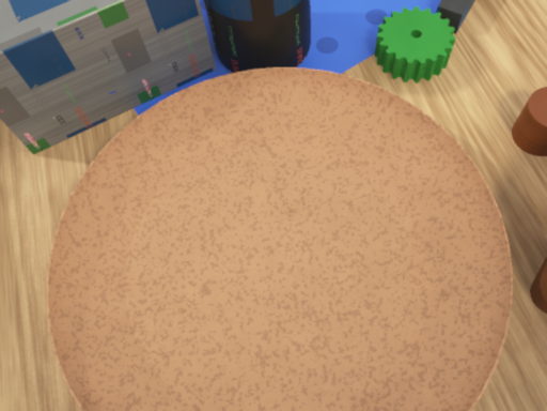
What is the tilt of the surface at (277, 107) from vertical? 58 deg
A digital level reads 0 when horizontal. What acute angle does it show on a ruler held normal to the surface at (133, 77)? 0 deg
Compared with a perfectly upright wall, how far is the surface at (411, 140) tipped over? 53 deg
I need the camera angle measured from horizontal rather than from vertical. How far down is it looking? 63 deg
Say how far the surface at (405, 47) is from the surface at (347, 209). 12.7 cm
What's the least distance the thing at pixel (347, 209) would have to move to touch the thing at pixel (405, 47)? 3.7 cm
